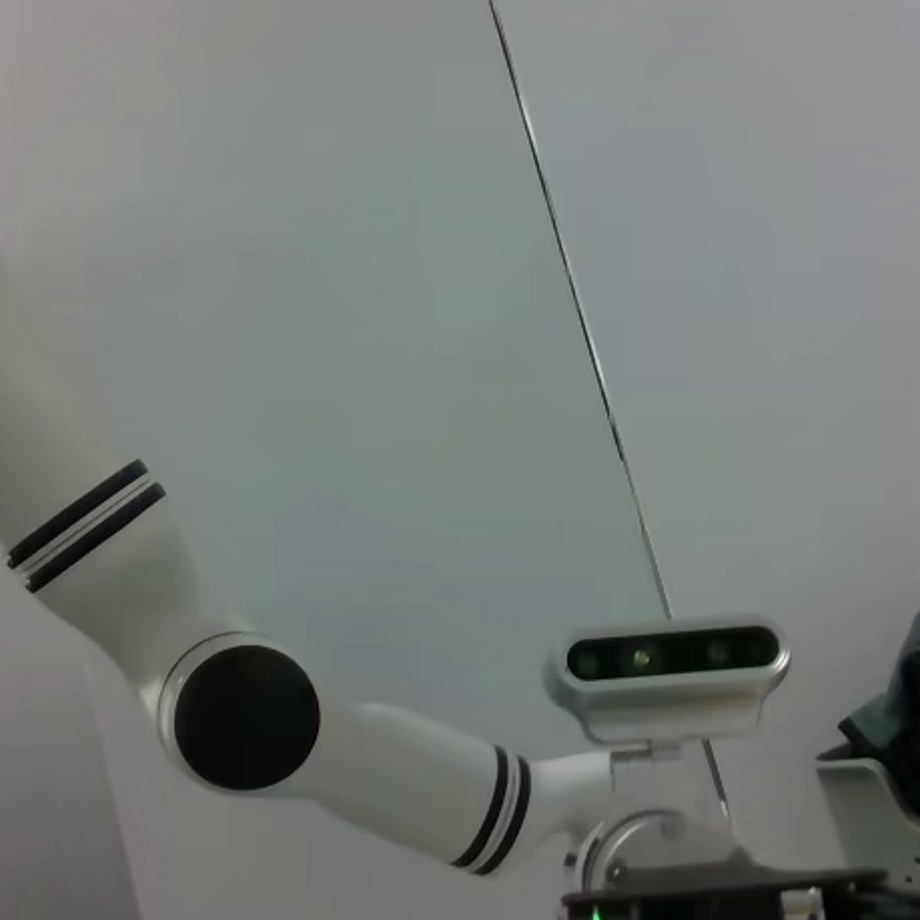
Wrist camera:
> Give me the depth of the black joint at 245,722. [inches] Number only.
19.0
> For my lab report, what is the width of the black joint at 245,722? [inches] Number only.
2.2
